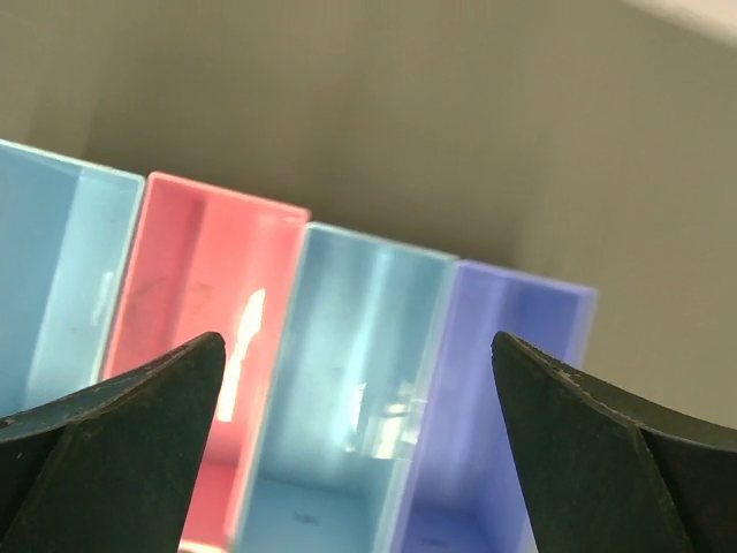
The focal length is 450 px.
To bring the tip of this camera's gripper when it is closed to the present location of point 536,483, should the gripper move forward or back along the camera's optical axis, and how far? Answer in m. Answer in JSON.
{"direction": "back", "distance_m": 0.037}

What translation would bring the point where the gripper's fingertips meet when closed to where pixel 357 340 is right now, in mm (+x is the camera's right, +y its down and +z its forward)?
(-3, 18, 136)

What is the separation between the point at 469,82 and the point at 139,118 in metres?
0.205

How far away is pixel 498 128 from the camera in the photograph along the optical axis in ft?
0.957

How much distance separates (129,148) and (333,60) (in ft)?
0.442

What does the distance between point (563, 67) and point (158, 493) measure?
0.322 m

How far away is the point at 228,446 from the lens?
28.0 centimetres

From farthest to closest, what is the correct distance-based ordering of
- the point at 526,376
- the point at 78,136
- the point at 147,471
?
the point at 78,136
the point at 526,376
the point at 147,471

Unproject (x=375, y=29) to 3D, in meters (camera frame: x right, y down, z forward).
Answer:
(0.005, -0.157, 0.281)

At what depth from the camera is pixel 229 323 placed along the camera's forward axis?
27.6cm

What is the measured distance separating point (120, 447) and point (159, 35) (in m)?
0.267

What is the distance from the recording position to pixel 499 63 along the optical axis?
0.290m

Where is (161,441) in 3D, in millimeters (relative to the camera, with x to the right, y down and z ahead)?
(-47, 37, 103)

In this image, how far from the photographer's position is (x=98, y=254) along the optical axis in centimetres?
26.7

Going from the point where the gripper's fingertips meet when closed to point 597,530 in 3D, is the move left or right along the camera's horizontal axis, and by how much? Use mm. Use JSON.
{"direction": "right", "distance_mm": 47}

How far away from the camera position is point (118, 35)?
265 millimetres

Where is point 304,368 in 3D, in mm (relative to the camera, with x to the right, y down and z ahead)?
(-40, 55, 282)

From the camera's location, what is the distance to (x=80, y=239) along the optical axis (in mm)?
266

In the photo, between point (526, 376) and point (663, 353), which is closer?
point (526, 376)

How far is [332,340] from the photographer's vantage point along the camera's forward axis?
0.283 meters

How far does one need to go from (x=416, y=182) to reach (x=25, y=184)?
0.213 meters

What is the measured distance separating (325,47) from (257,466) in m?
0.264

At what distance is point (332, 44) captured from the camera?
0.278 meters

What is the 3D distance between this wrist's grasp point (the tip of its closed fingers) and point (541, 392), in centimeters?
6.1

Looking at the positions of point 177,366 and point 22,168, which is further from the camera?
point 22,168

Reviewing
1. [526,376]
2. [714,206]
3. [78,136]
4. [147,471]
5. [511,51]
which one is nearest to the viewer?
[147,471]

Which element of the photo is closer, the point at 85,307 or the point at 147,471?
the point at 147,471
